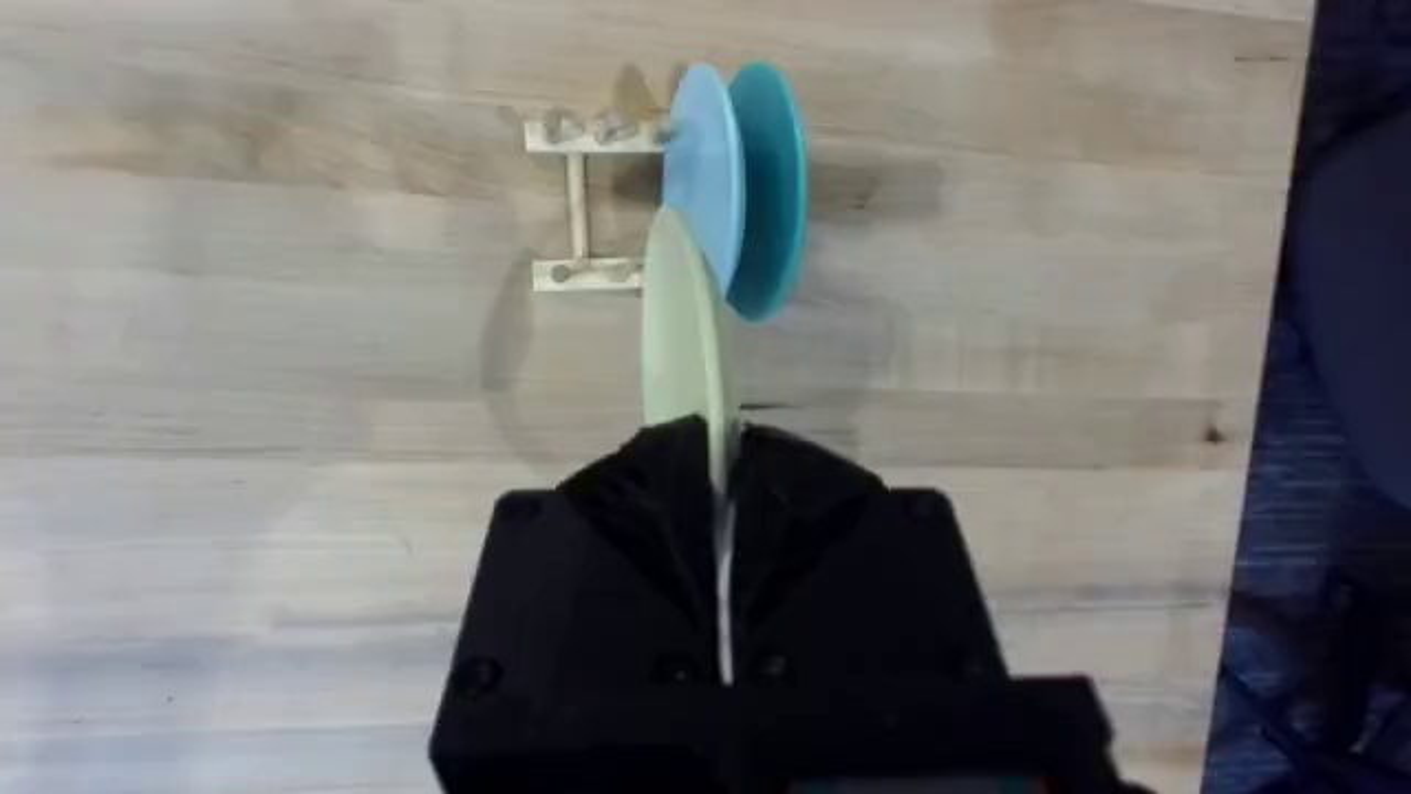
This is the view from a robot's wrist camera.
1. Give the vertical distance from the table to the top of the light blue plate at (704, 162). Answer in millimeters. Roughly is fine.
approximately 112 mm
